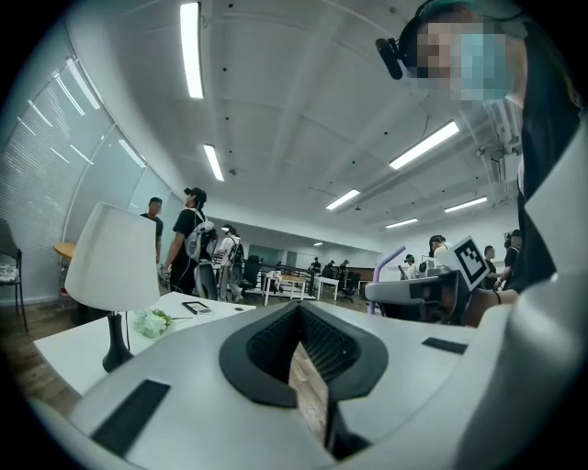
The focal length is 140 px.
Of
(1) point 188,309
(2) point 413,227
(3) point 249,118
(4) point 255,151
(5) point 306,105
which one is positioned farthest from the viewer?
(2) point 413,227

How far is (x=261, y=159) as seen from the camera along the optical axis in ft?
11.733

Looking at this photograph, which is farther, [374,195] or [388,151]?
[374,195]

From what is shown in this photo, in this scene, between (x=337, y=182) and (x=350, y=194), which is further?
(x=337, y=182)

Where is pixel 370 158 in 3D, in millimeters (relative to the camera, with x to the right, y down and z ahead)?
(1799, -1808, 2821)

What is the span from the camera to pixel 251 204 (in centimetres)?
468.5

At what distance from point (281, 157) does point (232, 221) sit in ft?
8.532

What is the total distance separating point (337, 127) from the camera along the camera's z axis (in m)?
2.308

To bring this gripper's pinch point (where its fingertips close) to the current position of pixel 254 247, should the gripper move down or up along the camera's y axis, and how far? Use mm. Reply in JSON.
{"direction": "down", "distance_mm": 509}

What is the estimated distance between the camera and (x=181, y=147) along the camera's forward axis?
2.583 meters

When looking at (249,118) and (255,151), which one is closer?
(249,118)

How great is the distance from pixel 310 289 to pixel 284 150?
175.86 inches

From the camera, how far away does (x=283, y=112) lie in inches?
85.68

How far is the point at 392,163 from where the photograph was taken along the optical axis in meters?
1.871

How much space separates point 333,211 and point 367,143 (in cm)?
314.7

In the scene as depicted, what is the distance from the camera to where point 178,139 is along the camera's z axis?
2.359 m

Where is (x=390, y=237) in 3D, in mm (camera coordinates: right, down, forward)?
(4364, 147, 5655)

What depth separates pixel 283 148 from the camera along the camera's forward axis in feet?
10.051

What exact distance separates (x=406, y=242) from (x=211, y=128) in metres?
7.506

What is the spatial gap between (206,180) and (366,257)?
777.6 cm

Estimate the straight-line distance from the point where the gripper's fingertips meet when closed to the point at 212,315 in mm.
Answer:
767

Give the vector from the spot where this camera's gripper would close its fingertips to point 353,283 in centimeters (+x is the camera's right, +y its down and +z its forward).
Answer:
(209.4, 172.5, 453.1)

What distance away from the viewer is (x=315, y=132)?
8.354 ft

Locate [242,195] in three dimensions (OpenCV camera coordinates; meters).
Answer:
(-1.866, -1.382, 4.619)

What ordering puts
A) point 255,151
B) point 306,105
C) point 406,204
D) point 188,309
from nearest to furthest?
point 188,309
point 306,105
point 255,151
point 406,204

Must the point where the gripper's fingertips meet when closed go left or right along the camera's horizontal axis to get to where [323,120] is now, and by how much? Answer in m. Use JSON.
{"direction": "right", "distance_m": 0.552}

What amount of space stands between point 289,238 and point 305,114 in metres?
4.573
